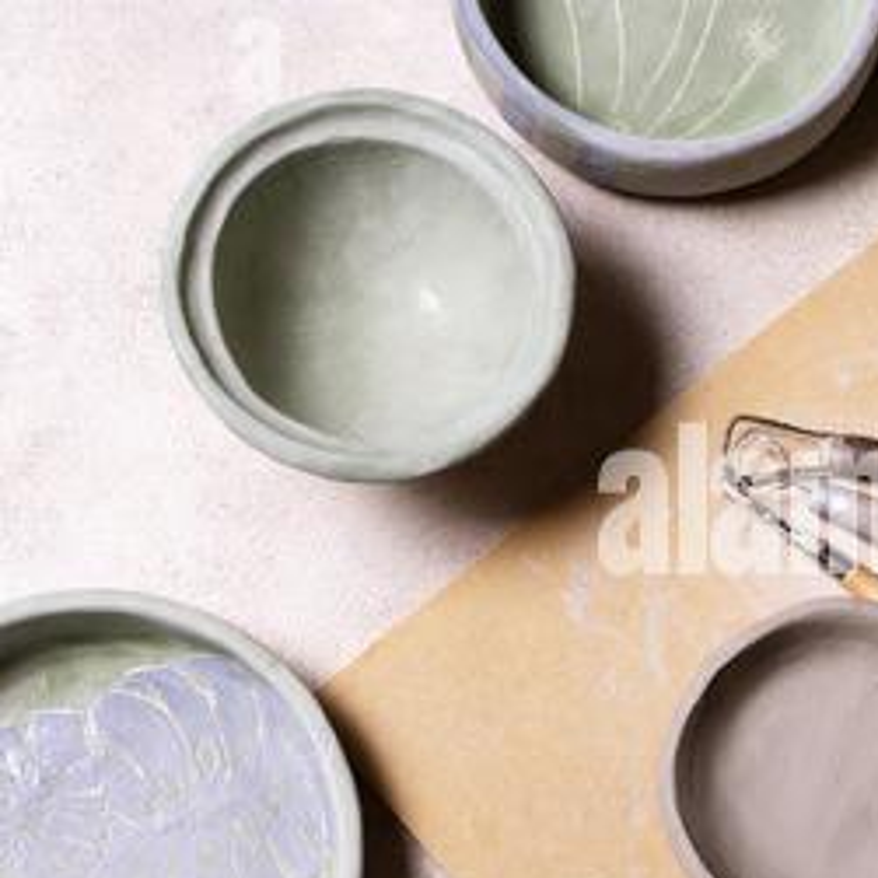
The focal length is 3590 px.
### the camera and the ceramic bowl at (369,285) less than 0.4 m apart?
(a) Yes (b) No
b

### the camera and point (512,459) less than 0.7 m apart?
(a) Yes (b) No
b

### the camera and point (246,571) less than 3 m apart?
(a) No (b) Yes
b

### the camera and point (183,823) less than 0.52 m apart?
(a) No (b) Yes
a

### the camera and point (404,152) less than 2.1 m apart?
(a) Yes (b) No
a

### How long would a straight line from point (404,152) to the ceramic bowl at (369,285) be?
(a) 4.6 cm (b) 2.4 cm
a

